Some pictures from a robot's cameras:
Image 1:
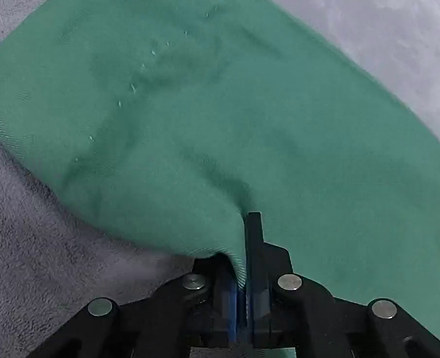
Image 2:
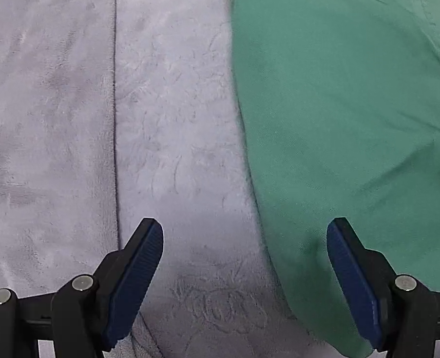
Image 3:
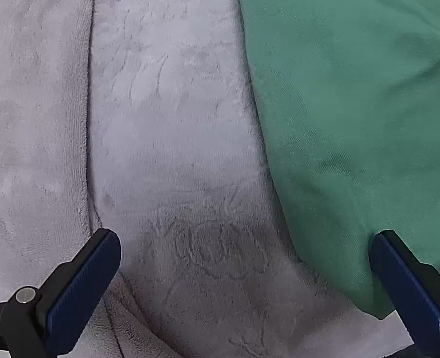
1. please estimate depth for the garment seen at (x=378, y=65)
10.8 centimetres
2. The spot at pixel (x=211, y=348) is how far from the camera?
17.4 centimetres
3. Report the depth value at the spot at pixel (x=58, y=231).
14.9 centimetres
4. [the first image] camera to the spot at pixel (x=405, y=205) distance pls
13.4 centimetres
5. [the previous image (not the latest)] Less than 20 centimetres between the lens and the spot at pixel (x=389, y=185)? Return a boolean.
true
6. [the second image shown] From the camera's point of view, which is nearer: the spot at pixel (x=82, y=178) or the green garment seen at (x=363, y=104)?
the green garment seen at (x=363, y=104)
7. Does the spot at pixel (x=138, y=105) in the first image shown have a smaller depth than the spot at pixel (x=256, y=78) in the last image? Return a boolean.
true
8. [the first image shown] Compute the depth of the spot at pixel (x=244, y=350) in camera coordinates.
9.6 centimetres
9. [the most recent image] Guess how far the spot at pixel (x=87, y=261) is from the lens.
9.4 centimetres
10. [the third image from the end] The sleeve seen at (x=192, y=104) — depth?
10.7 centimetres
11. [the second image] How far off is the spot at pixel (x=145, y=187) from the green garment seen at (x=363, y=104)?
15.6 centimetres
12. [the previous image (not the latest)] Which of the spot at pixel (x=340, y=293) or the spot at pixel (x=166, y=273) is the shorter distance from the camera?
the spot at pixel (x=340, y=293)
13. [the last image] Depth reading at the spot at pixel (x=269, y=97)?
12.7 centimetres
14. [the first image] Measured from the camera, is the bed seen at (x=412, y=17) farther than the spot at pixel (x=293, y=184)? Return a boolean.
true
